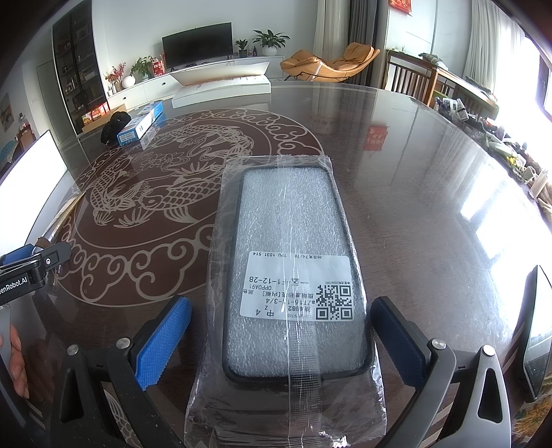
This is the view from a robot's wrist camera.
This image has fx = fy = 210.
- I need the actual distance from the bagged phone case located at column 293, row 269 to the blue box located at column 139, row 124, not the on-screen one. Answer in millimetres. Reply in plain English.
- The bagged phone case located at column 293, row 269 and the blue box located at column 139, row 124 are 350 mm apart.
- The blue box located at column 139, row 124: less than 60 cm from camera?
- yes
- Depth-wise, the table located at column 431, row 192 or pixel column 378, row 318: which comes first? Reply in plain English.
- From the camera's viewpoint, the closer of the table located at column 431, row 192 and pixel column 378, row 318 is pixel column 378, row 318.
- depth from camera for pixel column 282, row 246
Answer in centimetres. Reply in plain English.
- The estimated depth of pixel column 282, row 246 from the camera is 12.4 cm.
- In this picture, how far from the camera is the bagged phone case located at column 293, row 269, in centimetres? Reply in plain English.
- The z-distance from the camera to the bagged phone case located at column 293, row 269 is 11.4 cm.
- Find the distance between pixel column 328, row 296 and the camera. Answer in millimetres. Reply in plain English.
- Pixel column 328, row 296 is at a depth of 104 mm.
